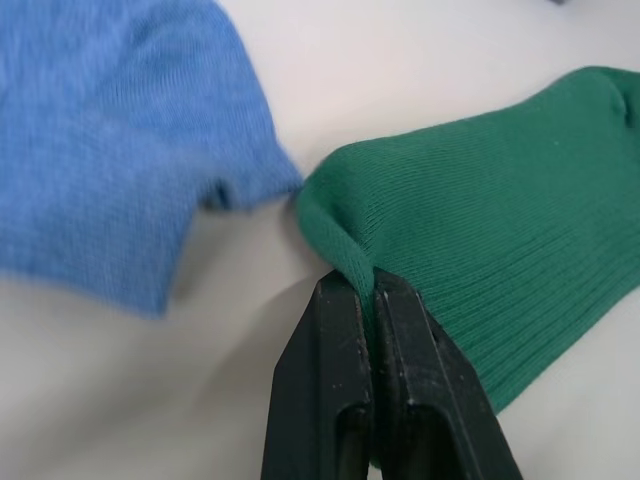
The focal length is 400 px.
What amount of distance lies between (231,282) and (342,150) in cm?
4.2

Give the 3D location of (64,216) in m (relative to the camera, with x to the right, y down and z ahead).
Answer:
(-0.041, -0.003, 0.063)

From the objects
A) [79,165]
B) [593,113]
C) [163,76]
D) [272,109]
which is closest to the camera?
[79,165]

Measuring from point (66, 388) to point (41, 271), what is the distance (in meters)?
0.027

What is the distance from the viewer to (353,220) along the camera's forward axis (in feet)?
0.310

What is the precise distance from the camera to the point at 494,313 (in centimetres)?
10.8

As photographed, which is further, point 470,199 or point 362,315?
point 470,199

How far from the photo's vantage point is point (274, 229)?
0.323ft

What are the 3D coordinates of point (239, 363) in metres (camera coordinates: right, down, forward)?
(-0.018, 0.028, 0.087)

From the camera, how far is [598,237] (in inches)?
5.48

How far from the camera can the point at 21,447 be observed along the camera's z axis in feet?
0.233

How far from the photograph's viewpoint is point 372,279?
7.9 centimetres

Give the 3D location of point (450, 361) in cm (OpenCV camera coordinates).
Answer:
(2.1, 2.0, 6.4)

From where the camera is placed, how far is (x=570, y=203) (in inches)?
5.55

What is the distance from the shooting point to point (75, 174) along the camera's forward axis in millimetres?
67

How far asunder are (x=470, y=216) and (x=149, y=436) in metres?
0.099

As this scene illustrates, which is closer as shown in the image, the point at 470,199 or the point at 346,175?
the point at 346,175

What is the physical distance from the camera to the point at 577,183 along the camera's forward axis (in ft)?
0.482

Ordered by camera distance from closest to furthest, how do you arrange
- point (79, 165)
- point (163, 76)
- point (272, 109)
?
1. point (79, 165)
2. point (163, 76)
3. point (272, 109)

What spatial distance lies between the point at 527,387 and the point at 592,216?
0.073 meters

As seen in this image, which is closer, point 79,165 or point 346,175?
point 79,165

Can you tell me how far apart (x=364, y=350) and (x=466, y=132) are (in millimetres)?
91

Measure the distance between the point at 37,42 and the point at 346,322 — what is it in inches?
3.43
